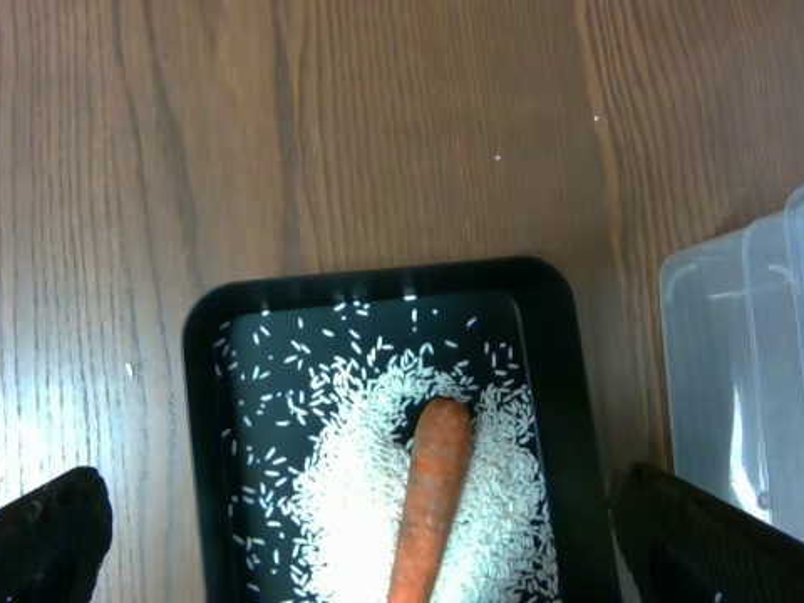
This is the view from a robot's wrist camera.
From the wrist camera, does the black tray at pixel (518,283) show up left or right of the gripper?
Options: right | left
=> right
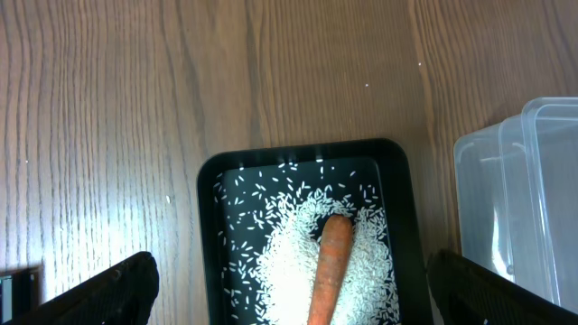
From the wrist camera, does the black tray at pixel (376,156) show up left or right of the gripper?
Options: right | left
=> right
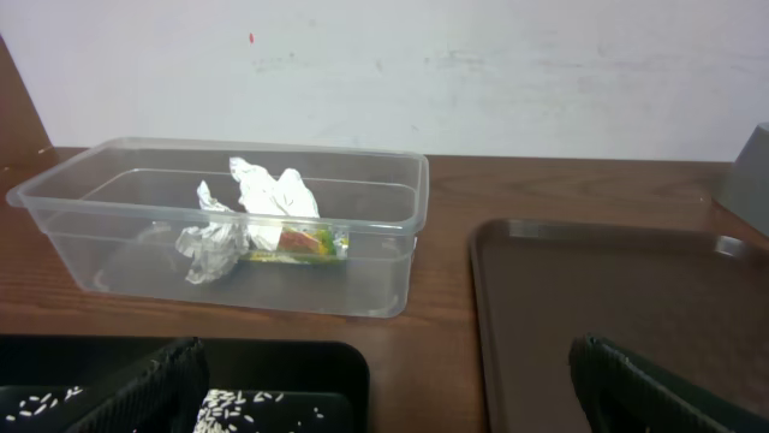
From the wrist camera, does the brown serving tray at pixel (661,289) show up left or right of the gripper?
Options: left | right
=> right
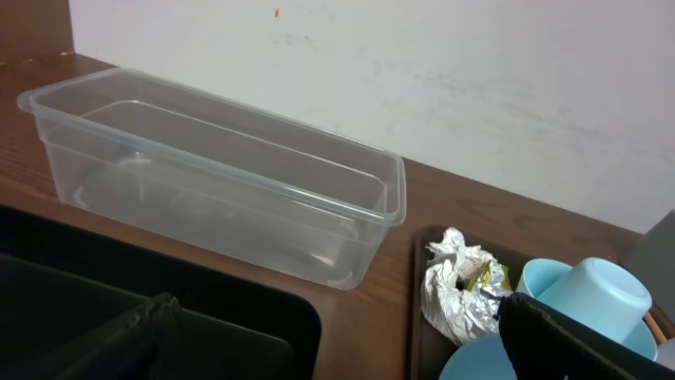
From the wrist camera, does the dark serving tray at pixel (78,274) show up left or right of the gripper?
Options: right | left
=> left
